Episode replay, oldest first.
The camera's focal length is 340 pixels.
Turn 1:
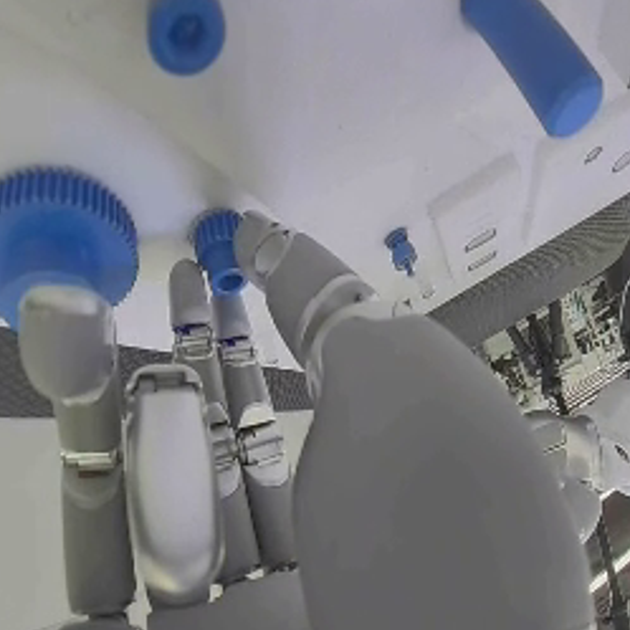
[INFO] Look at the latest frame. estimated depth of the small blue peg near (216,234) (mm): 123
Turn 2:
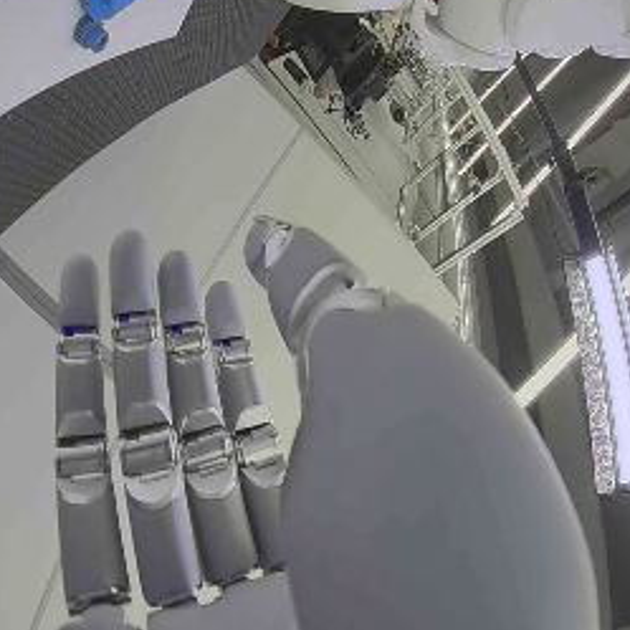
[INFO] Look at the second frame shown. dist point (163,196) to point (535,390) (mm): 1699
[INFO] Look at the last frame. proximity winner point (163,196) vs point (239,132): point (163,196)
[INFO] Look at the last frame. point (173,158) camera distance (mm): 1120
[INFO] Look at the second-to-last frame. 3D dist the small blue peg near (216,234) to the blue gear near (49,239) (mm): 58
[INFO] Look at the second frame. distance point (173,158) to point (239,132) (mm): 293
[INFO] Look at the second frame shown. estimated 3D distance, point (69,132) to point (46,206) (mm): 713
